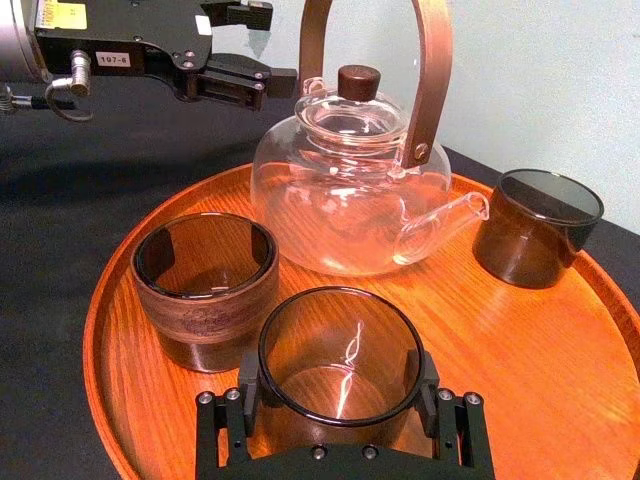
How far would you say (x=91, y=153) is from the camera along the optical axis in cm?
38.6

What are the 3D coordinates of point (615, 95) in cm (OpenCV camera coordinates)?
(24.8, -12.7, 33.0)

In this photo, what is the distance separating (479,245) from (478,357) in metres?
0.09

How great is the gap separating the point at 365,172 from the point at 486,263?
0.12 metres

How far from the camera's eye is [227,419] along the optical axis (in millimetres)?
147

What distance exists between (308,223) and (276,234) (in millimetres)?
29

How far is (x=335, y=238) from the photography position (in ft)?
0.79

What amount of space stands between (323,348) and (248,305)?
4.4cm

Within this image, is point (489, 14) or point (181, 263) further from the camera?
point (489, 14)

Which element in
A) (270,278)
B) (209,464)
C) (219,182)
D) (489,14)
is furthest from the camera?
(489,14)

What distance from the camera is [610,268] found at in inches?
11.59

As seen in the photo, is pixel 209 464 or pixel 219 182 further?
pixel 219 182

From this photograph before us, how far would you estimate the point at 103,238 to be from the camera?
0.939 ft

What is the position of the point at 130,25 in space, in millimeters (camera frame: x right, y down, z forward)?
(-114, -132, 232)

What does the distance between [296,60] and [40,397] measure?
588mm

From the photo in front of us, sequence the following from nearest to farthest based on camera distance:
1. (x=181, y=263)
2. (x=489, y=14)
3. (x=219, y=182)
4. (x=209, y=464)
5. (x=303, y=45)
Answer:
(x=209, y=464)
(x=181, y=263)
(x=303, y=45)
(x=219, y=182)
(x=489, y=14)

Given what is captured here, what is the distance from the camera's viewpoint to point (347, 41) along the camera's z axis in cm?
53.7

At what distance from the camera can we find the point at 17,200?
1.042 feet

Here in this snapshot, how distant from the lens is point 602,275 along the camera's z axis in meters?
0.26

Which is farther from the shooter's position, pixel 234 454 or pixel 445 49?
pixel 445 49

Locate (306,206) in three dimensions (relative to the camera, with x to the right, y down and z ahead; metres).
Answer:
(-0.010, -0.024, 0.236)

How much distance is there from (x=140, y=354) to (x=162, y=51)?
175mm

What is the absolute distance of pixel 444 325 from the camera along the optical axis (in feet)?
0.78
